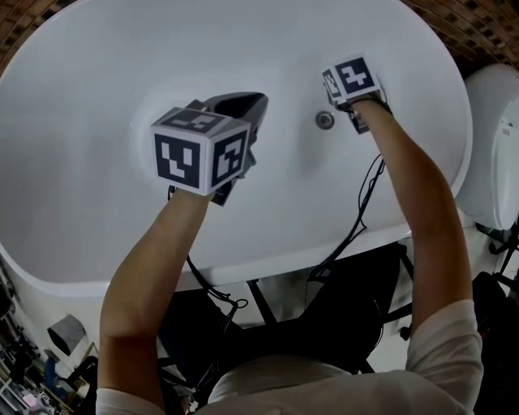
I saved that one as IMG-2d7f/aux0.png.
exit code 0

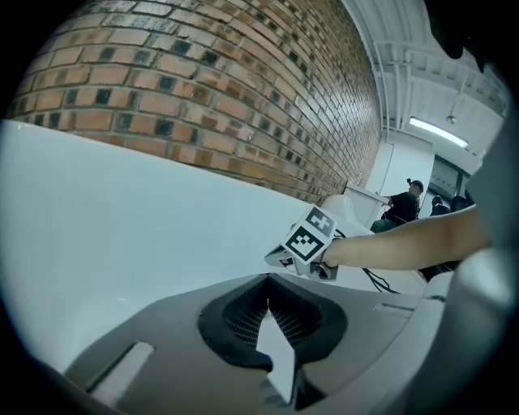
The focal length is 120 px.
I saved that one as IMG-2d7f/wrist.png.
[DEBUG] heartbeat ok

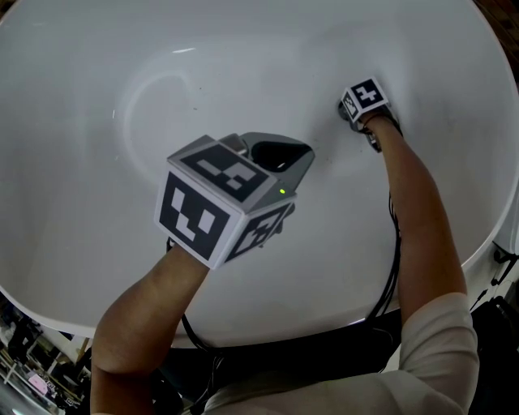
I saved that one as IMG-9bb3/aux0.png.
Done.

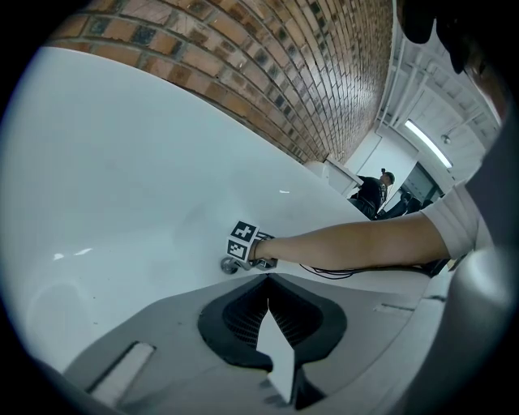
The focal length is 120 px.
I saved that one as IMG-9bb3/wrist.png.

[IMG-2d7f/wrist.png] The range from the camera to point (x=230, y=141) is 14.0 inches.
